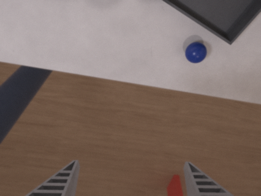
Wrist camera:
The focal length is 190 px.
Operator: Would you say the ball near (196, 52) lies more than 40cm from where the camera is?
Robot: nope
